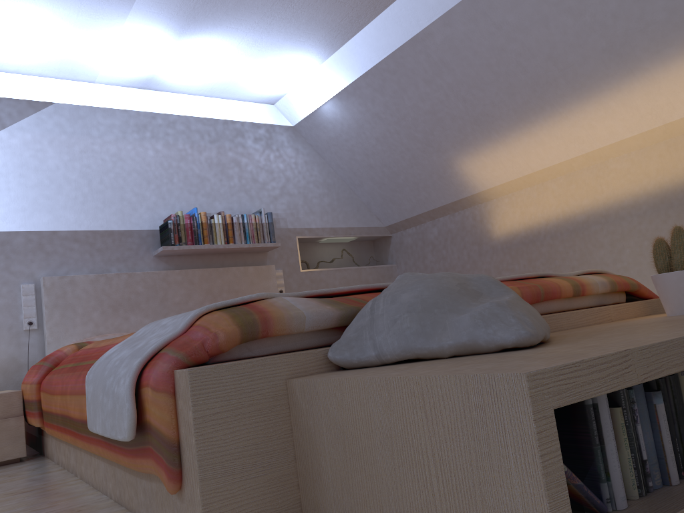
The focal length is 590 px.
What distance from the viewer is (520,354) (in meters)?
1.09

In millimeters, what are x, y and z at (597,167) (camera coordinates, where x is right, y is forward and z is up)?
(1630, 3780, 569)

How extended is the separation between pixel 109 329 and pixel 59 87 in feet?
5.61

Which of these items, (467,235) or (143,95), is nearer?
(143,95)

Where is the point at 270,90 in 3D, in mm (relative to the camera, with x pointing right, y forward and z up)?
(-569, 4742, 1329)

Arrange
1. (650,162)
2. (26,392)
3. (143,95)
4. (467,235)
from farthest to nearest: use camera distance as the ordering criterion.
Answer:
(467,235)
(143,95)
(650,162)
(26,392)

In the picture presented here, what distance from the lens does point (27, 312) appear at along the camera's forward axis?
12.1 feet

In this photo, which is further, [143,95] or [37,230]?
[143,95]

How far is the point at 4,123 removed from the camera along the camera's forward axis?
3.85 m

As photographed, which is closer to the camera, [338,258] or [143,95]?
[143,95]

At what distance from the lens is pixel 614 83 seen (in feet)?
10.9

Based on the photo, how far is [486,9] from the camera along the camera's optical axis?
341cm

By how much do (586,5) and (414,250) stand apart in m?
2.57

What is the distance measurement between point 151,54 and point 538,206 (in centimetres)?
283

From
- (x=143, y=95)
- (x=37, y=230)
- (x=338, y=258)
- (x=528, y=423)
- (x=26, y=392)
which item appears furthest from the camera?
(x=338, y=258)

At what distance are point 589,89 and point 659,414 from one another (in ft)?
9.39

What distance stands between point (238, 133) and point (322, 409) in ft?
12.9

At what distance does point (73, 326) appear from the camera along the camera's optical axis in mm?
3759

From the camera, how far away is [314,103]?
475cm

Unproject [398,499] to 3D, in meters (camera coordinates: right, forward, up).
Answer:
(0.09, 0.98, -0.40)

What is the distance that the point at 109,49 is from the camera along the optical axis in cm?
380

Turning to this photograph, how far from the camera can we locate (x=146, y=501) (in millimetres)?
1436

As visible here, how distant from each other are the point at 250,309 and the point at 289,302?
0.11 m
